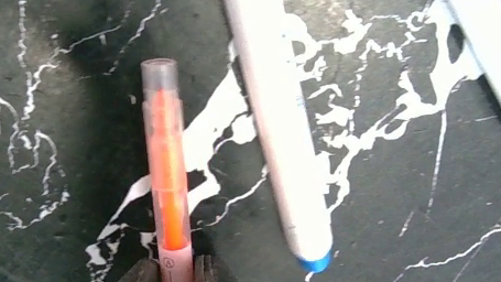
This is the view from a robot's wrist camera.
forward reach from the jaw tips to the orange pen seen at x=160, y=68: 18 mm.
the white marker seen at x=302, y=214 L/R of the fingertips: Right.
